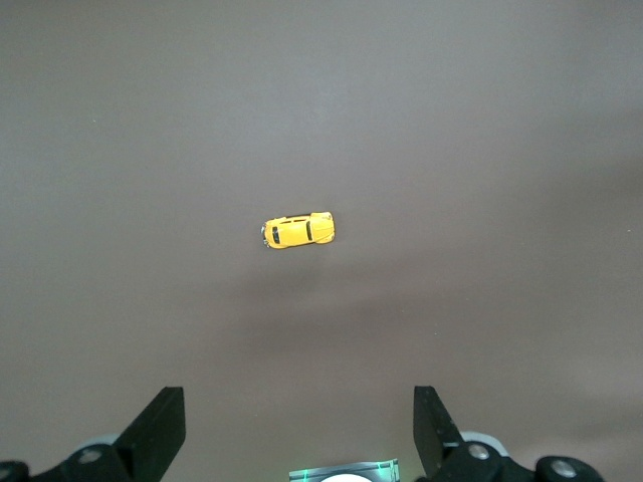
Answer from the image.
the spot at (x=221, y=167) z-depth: 0.589 m
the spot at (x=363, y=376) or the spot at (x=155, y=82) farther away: The spot at (x=363, y=376)
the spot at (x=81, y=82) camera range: 0.563 m
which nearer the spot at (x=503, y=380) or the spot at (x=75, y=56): The spot at (x=75, y=56)
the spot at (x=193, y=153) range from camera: 0.584 m
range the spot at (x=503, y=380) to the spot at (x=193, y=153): 0.630 m
